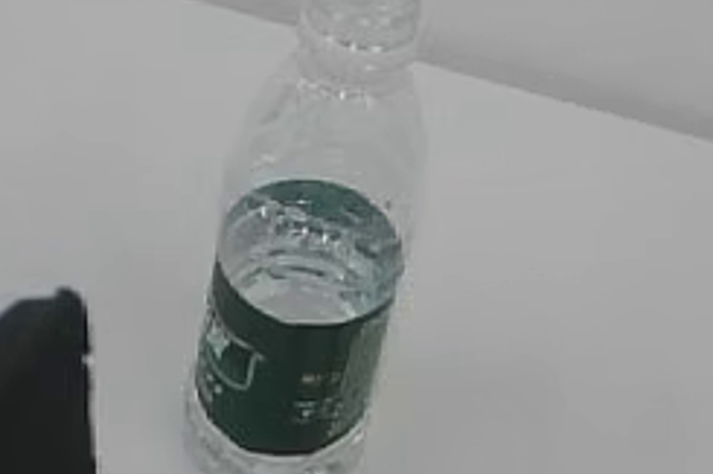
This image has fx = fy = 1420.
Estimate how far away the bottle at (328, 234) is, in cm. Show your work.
Physical span: about 5.3 cm
Opposite edges: (221, 215), (404, 248)
Apparent span = sqrt((404 - 221)^2 + (248 - 215)^2) = 186 px
Depth = focal length * physical span / apparent span = 1420 * 5.3 / 186 = 40.5 cm
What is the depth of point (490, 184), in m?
0.601
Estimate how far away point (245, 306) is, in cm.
40.1
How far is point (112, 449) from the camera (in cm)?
44.5
